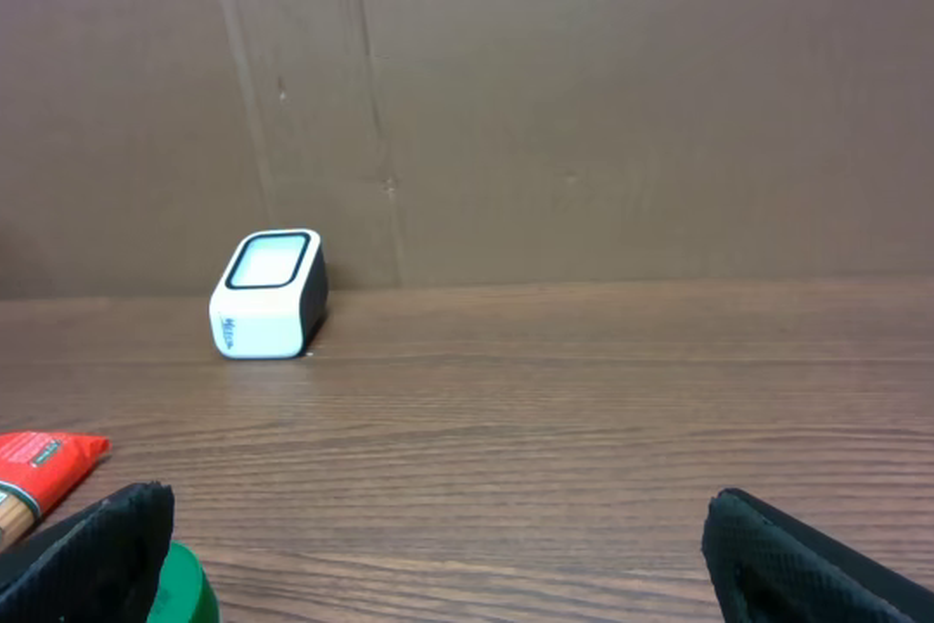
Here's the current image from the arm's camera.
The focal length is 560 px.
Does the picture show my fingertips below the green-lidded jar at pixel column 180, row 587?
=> no
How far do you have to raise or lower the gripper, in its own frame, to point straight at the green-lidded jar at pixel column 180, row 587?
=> down by 108 mm
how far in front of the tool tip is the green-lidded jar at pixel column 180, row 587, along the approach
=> 72 mm
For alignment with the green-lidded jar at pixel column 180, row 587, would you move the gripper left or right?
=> left
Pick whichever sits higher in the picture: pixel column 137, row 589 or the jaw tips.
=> the jaw tips
